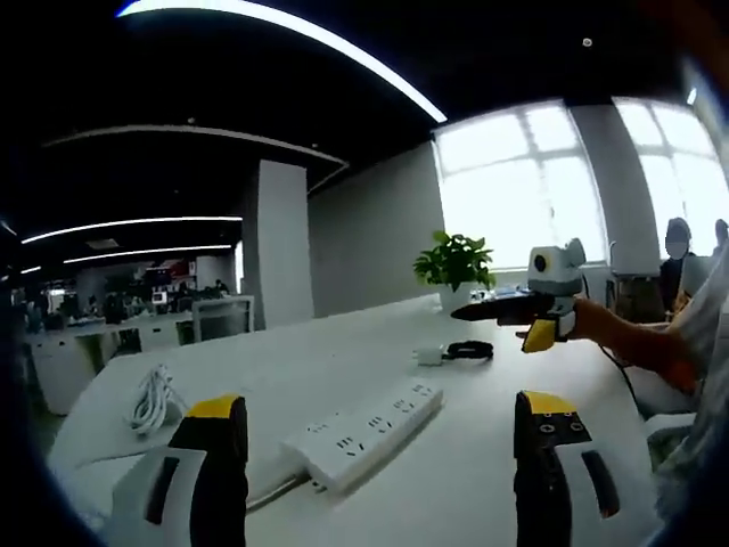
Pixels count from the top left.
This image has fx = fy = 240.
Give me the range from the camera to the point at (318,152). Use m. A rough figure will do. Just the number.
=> 2.7
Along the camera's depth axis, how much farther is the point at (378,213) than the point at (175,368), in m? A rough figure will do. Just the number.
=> 2.5
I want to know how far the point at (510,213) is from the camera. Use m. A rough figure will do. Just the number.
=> 2.1
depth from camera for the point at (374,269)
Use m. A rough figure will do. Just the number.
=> 3.1
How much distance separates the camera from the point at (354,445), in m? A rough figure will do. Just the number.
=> 0.2
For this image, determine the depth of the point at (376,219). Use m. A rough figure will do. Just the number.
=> 3.0
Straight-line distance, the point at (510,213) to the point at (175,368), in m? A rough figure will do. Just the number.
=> 2.7
